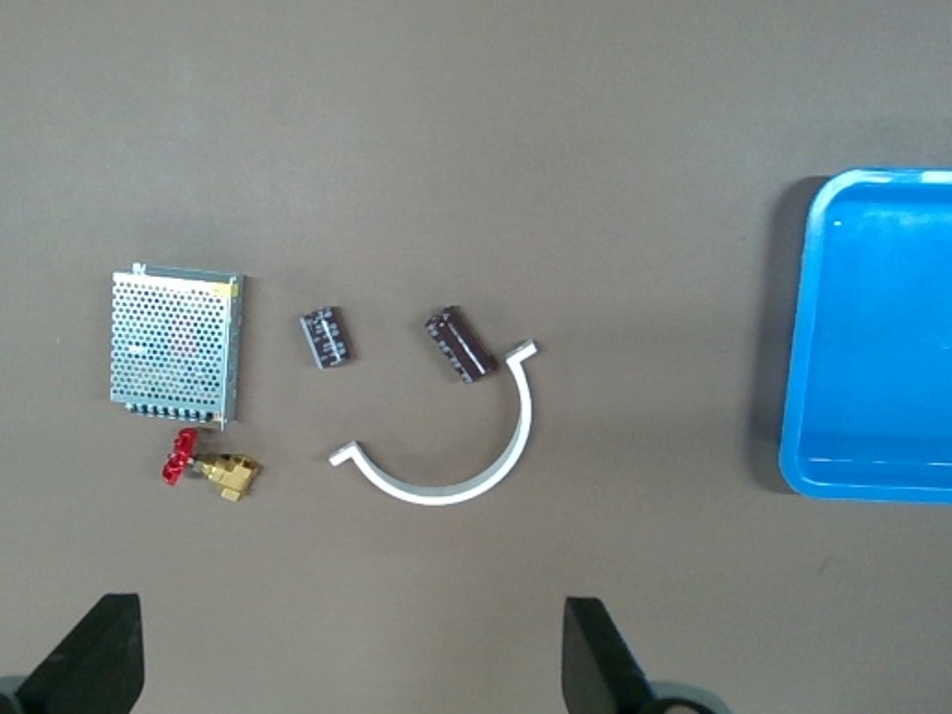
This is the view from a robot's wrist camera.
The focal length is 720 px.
Not the length, the width: how wide is the perforated metal power supply box in cm? Answer in JSON. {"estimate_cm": 10.7}
What depth would a depth sensor at the camera report for the perforated metal power supply box in cm? Answer in JSON. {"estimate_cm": 58.6}
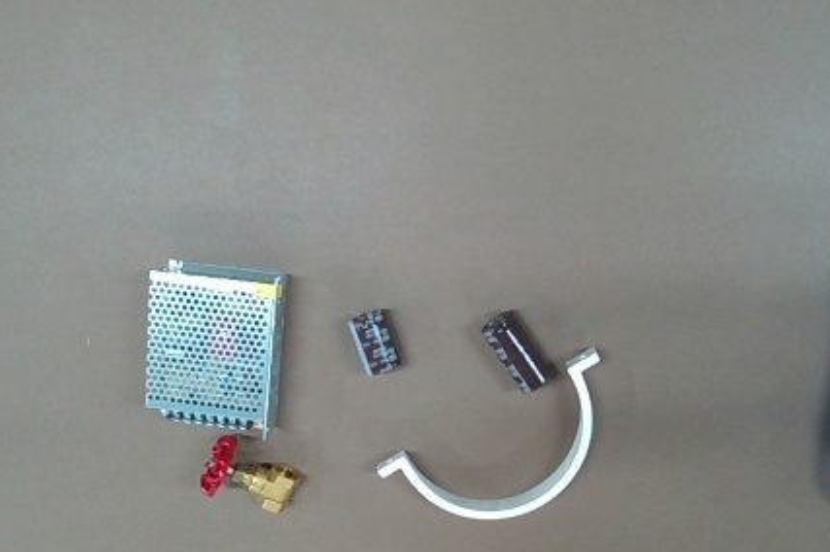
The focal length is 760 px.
What depth would a depth sensor at the camera report for the perforated metal power supply box in cm? Answer in JSON. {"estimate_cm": 57.9}
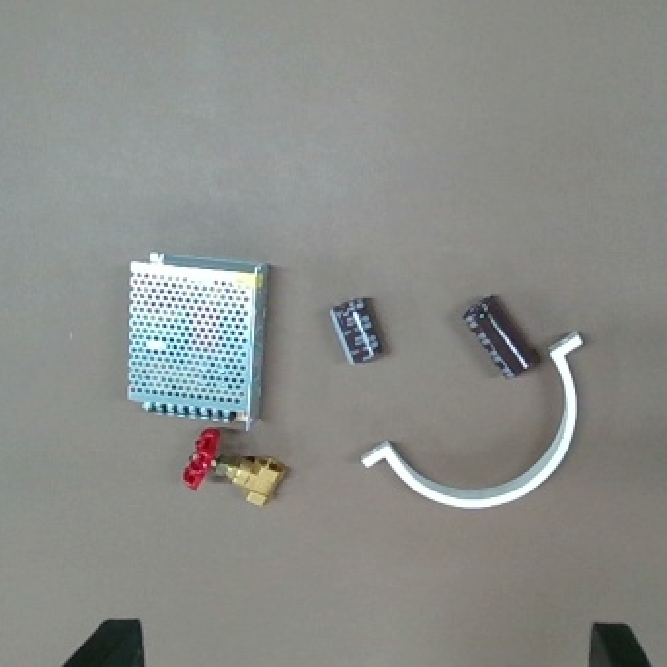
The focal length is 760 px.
What depth would a depth sensor at the camera report for the white curved clamp in cm? Answer in JSON. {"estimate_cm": 61.6}
